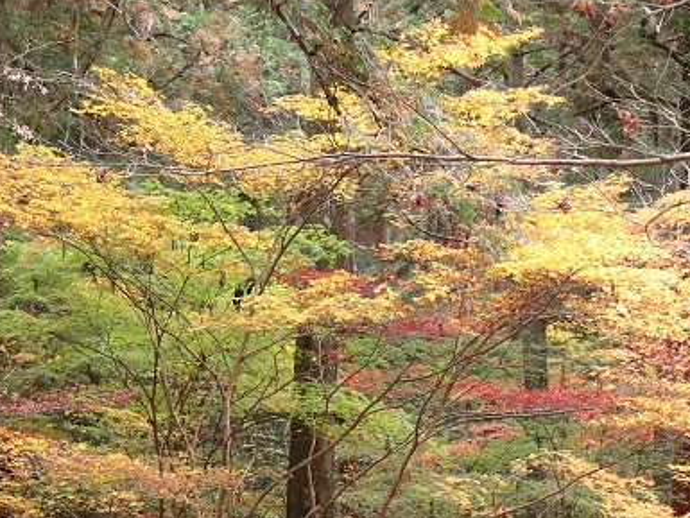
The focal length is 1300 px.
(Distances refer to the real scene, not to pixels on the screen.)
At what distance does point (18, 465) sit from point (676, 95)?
27.0ft

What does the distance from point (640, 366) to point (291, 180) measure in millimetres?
4648

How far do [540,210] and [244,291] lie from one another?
7.56 ft

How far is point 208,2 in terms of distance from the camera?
16.8 m

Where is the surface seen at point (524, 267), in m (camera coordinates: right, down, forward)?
(1.15, 0.06, 8.38)

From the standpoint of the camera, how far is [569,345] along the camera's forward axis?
1313 centimetres

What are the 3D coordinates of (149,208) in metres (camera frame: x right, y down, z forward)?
(-1.30, -0.33, 8.61)

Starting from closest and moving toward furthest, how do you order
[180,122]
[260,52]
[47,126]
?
[180,122]
[47,126]
[260,52]

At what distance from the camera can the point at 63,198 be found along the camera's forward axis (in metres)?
8.22

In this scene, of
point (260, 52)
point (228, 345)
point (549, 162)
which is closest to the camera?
point (549, 162)

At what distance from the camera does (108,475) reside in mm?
8429

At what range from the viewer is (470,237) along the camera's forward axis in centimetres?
897

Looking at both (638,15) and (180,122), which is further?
(638,15)

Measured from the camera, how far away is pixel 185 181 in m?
10.1

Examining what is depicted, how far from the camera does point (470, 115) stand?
912cm

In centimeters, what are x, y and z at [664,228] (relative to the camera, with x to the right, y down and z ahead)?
(251, -24, 1033)

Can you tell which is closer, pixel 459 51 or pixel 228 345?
pixel 459 51

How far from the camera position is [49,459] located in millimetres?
8303

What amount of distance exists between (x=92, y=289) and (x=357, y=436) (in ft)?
8.44

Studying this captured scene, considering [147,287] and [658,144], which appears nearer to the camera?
[147,287]

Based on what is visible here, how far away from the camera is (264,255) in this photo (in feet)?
31.4

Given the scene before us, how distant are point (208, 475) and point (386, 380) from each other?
11.0ft

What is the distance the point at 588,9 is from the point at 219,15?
9066mm
